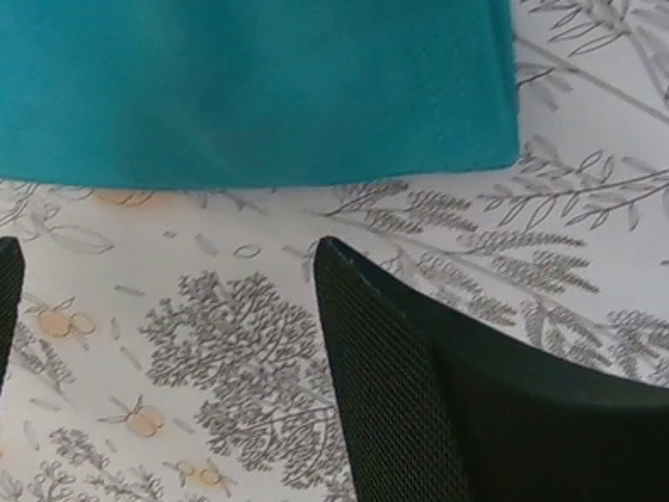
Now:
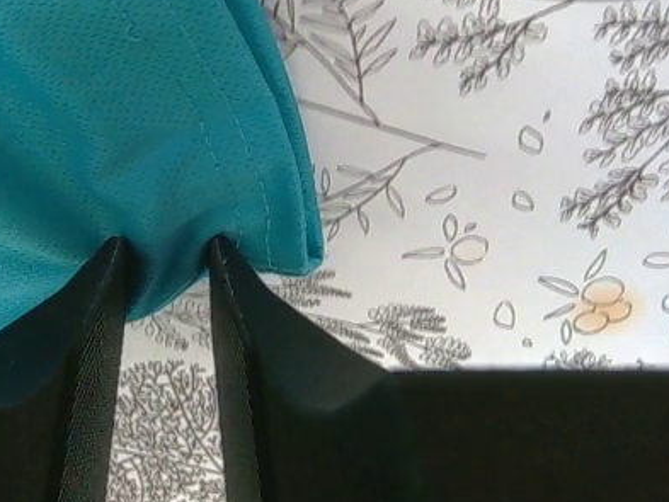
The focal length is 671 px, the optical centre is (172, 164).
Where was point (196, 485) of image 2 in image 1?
hidden
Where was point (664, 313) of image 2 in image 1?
out of view
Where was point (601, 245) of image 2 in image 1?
out of view
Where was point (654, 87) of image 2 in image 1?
out of view
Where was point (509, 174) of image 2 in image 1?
out of view
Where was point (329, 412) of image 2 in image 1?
on the gripper
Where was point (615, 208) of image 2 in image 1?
out of view
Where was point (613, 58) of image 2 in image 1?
out of view
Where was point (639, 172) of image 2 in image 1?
out of view
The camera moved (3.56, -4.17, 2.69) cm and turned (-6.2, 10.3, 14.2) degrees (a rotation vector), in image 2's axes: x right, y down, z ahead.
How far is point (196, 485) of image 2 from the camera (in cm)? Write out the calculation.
Same point in image 1: hidden, so can't triangulate
Depth: about 20.0 cm
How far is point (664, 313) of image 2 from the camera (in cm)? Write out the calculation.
Same point in image 1: out of view, so can't triangulate
Depth: about 16.1 cm
